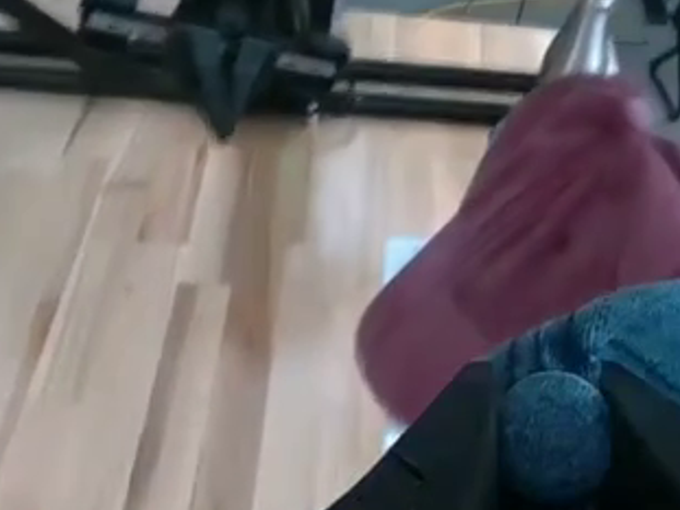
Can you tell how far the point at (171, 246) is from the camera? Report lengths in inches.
26.5 in

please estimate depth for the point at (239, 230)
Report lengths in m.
0.683 m

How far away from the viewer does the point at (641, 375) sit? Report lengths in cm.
9.9 cm

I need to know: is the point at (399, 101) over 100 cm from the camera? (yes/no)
no

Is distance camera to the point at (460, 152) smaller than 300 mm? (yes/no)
no

